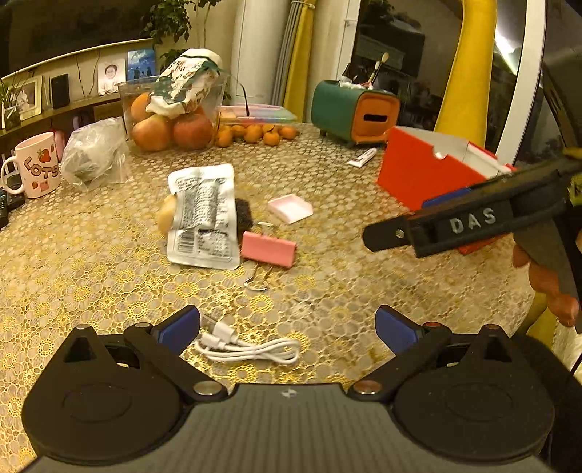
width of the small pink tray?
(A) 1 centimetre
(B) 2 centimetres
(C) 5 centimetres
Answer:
(C) 5 centimetres
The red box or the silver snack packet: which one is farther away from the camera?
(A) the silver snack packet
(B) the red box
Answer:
(B) the red box
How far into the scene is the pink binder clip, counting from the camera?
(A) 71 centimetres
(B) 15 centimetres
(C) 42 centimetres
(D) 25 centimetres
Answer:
(D) 25 centimetres
